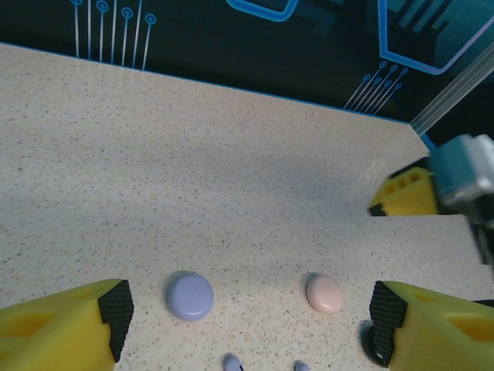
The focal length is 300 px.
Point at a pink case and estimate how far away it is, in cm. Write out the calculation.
Position in the image: (324, 294)
Endpoints: (316, 278), (333, 312)
Size in pixels = √((333 - 316)² + (312 - 278)²) = 38 px
Physical size ≈ 4.6 cm
Distance = focal length · physical size / size in pixels = 300 · 4.6 / 38 = 36.3 cm
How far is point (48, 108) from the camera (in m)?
0.420
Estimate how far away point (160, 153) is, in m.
0.447
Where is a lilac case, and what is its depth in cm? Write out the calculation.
Position in the image: (188, 295)
Endpoints: (179, 317), (200, 275)
Size in pixels = √((200 - 179)² + (317 - 275)²) = 47 px
Physical size ≈ 4.8 cm
Distance = focal length · physical size / size in pixels = 300 · 4.8 / 47 = 30.6 cm
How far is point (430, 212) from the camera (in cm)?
27.3
